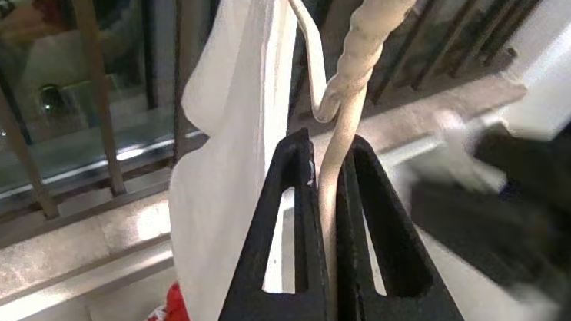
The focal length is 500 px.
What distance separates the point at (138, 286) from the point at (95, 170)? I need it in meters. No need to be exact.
0.38m

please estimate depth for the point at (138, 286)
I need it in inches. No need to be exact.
48in

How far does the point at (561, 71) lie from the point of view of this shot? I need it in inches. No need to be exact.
53in

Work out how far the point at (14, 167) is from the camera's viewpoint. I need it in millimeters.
848mm

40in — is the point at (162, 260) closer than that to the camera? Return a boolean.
False

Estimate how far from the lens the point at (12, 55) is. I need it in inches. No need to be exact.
26in

